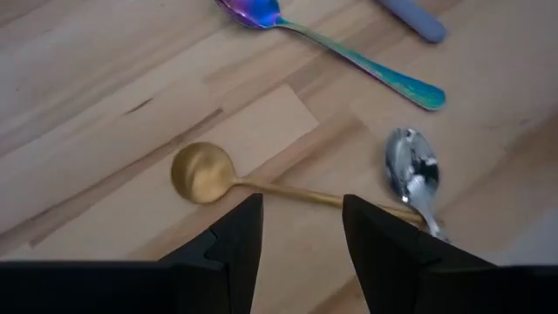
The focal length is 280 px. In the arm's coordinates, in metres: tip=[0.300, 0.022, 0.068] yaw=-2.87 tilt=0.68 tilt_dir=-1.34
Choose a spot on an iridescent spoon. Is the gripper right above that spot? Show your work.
Iridescent spoon: pixel (256, 13)
Where the gripper would land: (293, 228)
Offset right in the image ≈ -0.028 m
Offset up in the image ≈ 0.158 m
Image right, in the arm's axes = (cos(yaw), sin(yaw)) = (cos(-2.87), sin(-2.87)) = (-0.963, -0.268)
Image up, in the arm's axes = (-sin(yaw), cos(yaw)) = (0.268, -0.963)
Move = offset right * image right + offset up * image up = -0.028 * (-0.963, -0.268) + 0.158 * (0.268, -0.963) = (0.069, -0.145) m
Target = tip + move = (0.300, 0.022) + (0.069, -0.145) = (0.369, -0.123) m
Length of the move = sqrt(0.069^2 + (-0.145)^2) = 0.161 m
Lined up (within 0.02 m)? 0.161 >= 0.02, so no
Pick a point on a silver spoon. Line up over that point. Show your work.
Silver spoon: pixel (411, 161)
Where the gripper would land: (293, 228)
Offset right in the image ≈ 0.075 m
Offset up in the image ≈ 0.040 m
Image right, in the arm's axes = (cos(yaw), sin(yaw)) = (cos(-2.87), sin(-2.87)) = (-0.963, -0.268)
Image up, in the arm's axes = (-sin(yaw), cos(yaw)) = (0.268, -0.963)
Move = offset right * image right + offset up * image up = 0.075 * (-0.963, -0.268) + 0.040 * (0.268, -0.963) = (-0.062, -0.059) m
Target = tip + move = (0.300, 0.022) + (-0.062, -0.059) = (0.238, -0.037) m
Length of the move = sqrt((-0.062)^2 + (-0.059)^2) = 0.086 m
Already lined up (within 0.02 m)? 0.086 >= 0.02, so no
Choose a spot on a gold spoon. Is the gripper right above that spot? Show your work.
Gold spoon: pixel (204, 177)
Where the gripper would land: (293, 228)
Offset right in the image ≈ -0.059 m
Offset up in the image ≈ 0.033 m
Image right, in the arm's axes = (cos(yaw), sin(yaw)) = (cos(-2.87), sin(-2.87)) = (-0.963, -0.268)
Image up, in the arm's axes = (-sin(yaw), cos(yaw)) = (0.268, -0.963)
Move = offset right * image right + offset up * image up = -0.059 * (-0.963, -0.268) + 0.033 * (0.268, -0.963) = (0.066, -0.016) m
Target = tip + move = (0.300, 0.022) + (0.066, -0.016) = (0.366, 0.006) m
Length of the move = sqrt(0.066^2 + (-0.016)^2) = 0.068 m
Lined up (within 0.02 m)? 0.068 >= 0.02, so no
